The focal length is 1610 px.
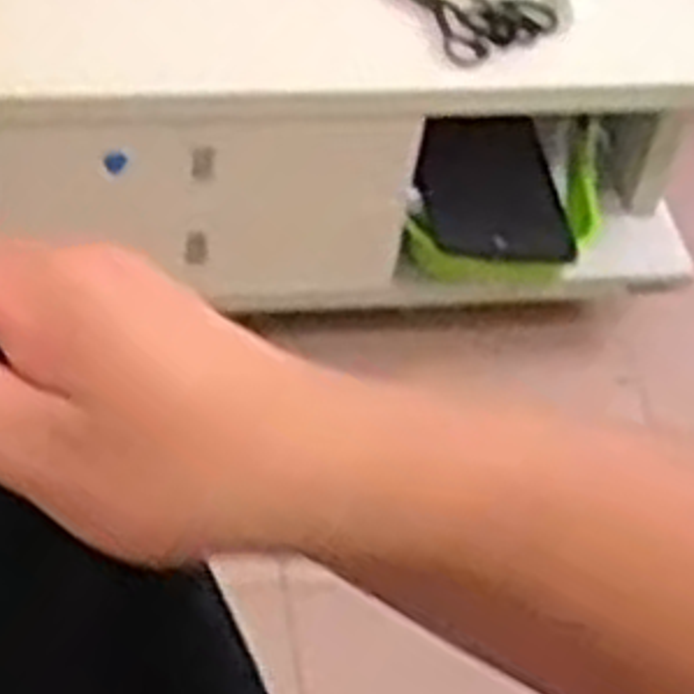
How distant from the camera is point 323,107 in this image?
1.762 metres

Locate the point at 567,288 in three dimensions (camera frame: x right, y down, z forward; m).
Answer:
(0.262, -0.071, 1.949)

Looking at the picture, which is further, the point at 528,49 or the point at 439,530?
the point at 528,49

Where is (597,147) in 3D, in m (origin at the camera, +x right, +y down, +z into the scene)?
(0.288, -0.231, 1.872)

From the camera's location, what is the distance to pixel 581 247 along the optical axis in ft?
6.229

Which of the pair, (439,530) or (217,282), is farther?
(217,282)

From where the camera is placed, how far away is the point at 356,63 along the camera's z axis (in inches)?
69.94

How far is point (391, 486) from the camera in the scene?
1.238ft

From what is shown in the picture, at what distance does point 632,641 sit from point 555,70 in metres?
1.391

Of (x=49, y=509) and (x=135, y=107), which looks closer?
(x=49, y=509)

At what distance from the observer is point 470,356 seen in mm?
2001

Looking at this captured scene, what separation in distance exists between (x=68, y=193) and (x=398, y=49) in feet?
1.315

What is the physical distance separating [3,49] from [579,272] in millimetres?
741

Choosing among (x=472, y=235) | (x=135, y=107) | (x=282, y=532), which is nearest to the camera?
(x=282, y=532)

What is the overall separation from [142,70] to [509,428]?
1566mm

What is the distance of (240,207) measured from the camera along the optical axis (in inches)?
72.04

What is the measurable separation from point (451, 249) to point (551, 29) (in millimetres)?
288

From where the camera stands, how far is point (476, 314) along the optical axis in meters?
1.972

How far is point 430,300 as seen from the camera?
1.939 meters

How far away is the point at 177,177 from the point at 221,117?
0.319ft

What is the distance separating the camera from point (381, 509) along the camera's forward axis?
0.377 meters

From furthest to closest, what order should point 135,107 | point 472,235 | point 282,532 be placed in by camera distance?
1. point 472,235
2. point 135,107
3. point 282,532

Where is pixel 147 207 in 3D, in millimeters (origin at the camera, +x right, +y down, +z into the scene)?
(-227, -158, 1813)
